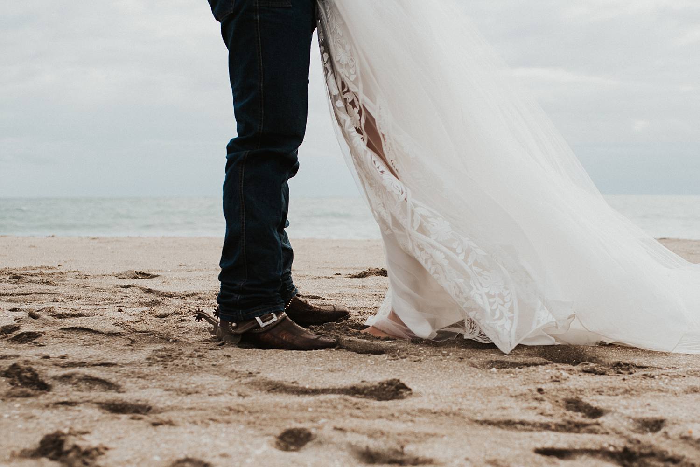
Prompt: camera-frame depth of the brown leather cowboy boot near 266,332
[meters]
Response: Approximately 1.977 m.

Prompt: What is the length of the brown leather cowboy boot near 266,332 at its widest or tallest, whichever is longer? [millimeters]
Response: Approximately 350 mm.

